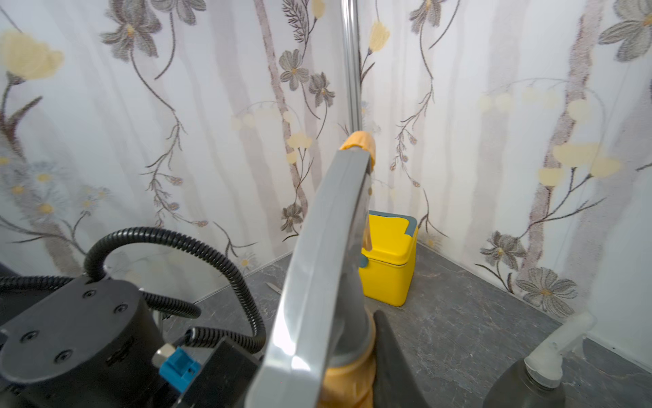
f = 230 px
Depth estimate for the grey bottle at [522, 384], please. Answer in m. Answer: 0.287 meters
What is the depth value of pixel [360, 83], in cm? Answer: 77.1 centimeters
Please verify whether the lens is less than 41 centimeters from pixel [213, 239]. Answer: no
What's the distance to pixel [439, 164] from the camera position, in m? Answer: 0.627 meters
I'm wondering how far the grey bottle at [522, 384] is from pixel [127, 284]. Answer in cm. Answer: 42.8 centimeters
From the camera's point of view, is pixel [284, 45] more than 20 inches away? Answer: yes
